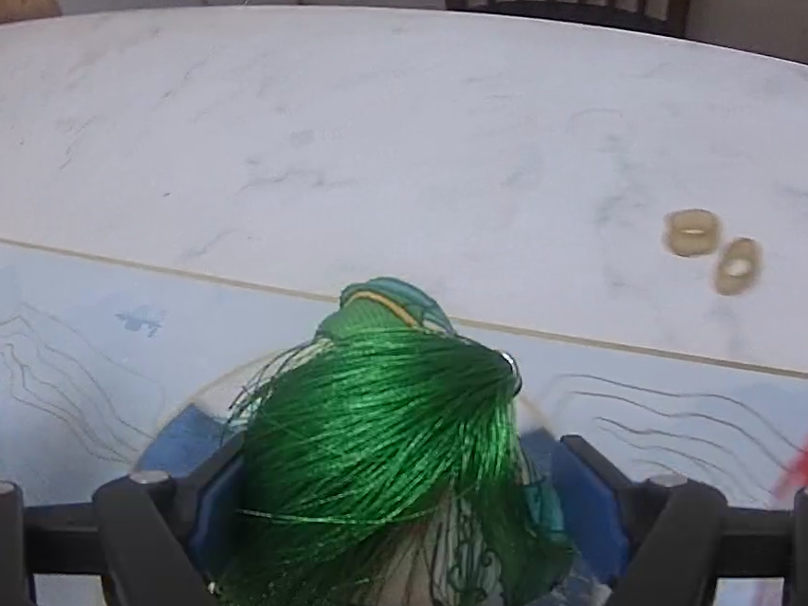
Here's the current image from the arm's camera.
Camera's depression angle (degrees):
53
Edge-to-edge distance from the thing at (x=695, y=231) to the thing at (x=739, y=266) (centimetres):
1
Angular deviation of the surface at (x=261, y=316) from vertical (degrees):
90
